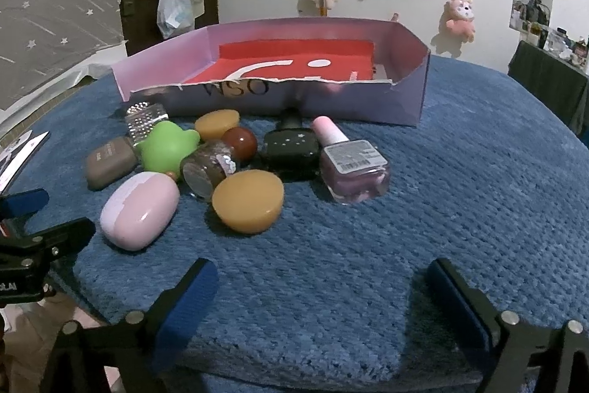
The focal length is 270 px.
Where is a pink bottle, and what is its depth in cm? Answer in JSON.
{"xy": [355, 173], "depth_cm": 14.1}
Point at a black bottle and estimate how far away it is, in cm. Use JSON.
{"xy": [290, 153], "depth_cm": 15.3}
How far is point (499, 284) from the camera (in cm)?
10.3
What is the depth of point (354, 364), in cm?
8.4
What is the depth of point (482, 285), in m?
0.104
